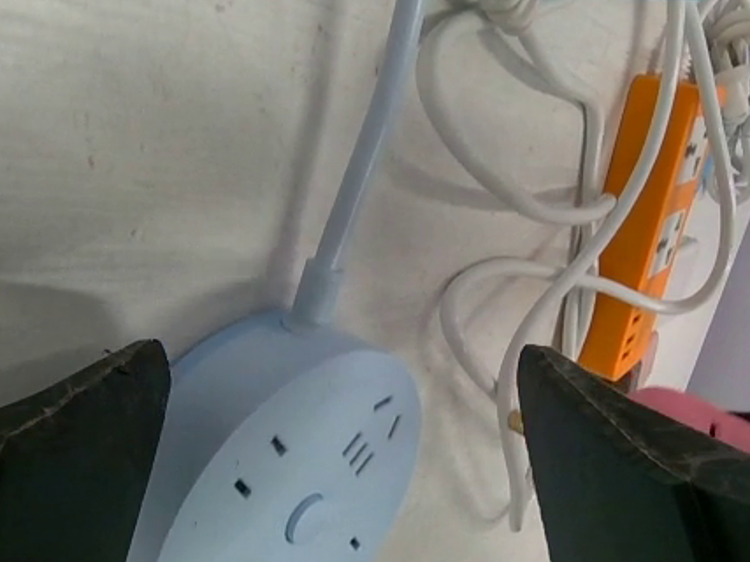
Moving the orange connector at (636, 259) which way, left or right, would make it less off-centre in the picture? Left.
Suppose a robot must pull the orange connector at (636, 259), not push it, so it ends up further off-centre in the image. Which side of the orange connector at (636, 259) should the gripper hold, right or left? Right.
